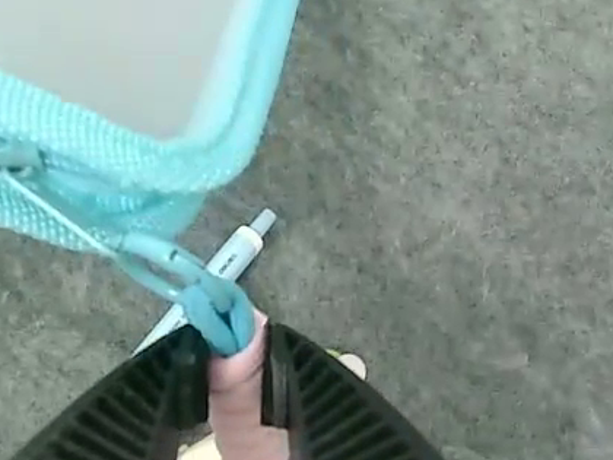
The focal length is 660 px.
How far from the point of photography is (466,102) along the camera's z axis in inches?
9.82

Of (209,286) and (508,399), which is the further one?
(508,399)

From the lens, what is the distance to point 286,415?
0.117 metres

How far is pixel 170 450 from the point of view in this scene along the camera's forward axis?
103 mm

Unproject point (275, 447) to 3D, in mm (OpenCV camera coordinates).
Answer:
(-6, 45, 135)

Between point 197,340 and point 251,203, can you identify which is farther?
point 251,203

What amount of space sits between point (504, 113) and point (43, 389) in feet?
0.622

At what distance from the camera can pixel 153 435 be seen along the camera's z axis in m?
0.099

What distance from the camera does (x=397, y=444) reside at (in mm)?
98

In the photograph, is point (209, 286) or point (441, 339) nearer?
point (209, 286)

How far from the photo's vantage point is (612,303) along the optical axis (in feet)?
0.809

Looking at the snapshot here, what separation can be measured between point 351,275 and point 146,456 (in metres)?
0.143

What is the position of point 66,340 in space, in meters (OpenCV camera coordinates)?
(-0.077, 0.036, 0.209)

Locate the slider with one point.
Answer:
(16, 158)

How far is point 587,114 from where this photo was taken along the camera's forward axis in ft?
0.846

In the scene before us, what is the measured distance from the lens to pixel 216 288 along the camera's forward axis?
0.403 ft

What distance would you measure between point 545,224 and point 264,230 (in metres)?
0.105

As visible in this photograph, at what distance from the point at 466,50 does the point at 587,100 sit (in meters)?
0.051
